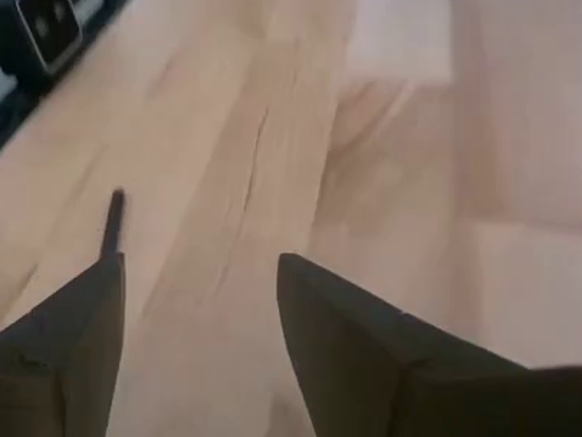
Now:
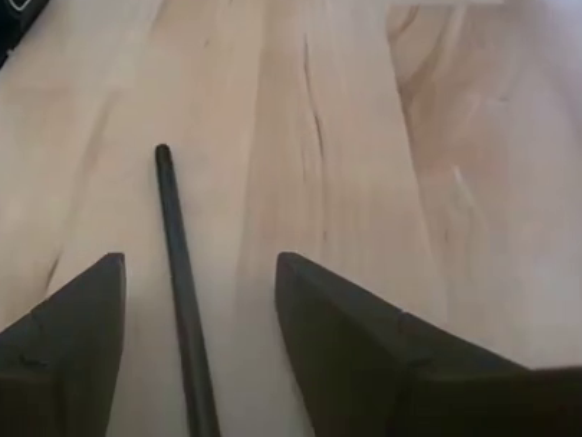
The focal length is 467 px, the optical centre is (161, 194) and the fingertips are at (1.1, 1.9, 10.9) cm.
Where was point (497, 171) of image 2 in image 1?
[377, 234]
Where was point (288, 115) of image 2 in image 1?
[231, 173]
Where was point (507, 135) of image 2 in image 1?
[398, 205]
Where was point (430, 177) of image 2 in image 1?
[322, 233]
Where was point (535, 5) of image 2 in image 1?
[476, 86]
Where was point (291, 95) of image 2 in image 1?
[239, 155]
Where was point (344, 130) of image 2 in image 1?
[271, 187]
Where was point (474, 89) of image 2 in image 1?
[389, 161]
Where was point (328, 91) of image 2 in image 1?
[270, 154]
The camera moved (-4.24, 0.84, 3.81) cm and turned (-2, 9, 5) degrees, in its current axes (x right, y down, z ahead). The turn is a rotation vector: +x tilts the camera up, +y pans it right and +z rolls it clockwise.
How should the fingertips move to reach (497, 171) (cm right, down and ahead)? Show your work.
In image 1: (377, 234)
Lens distortion: small
Corrected for the turn = (377, 234) rotated by (2, -9, -5) degrees = (295, 201)
Disparity in x = 295 − 497 = -202 px
Pixels from centre = 295 − 161 = 134 px
Depth = (focal length × move right − pixels from centre × move ahead) / disparity = (467 × (-4.24) − 134 × 3.81) / (-202) = (-1980.08 − 510.54) / (-202) = -2490.62 / (-202) = 12.3 cm
Right of the camera ≈ 9.0 cm
Down from the camera ≈ -0.6 cm
Offset = (right, down, depth) − fingertips = (9.0, -0.6, 12.3) − (1.1, 1.9, 10.9) = (7.9, -2.5, 1.4) cm
Would closing now pinch that exact spot? no
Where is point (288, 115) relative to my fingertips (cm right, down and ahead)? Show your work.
In image 1: (231, 173)
Lens distortion: small
Corrected for the turn = (231, 173) rotated by (2, -9, -5) degrees = (155, 154)
Disparity in x = 155 − 288 = -133 px
Pixels from centre = 155 − 161 = -6 px
Depth = (focal length × move right − pixels from centre × move ahead) / disparity = (467 × (-4.24) − (-6) × 3.81) / (-133) = (-1980.08 − (-22.86)) / (-133) = -1957.22 / (-133) = 14.7 cm
Right of the camera = (x − centre x) × depth / focal length = (288 − 161) × 14.7 / 467 = 4.0 cm
Down from the camera = (y − centre y) × depth / focal length = (115 − 194) × 14.7 / 467 = -2.5 cm
Offset = (right, down, depth) − fingertips = (4.0, -2.5, 14.7) − (1.1, 1.9, 10.9) = (2.9, -4.4, 3.8) cm
Would closing now pinch that exact spot? no
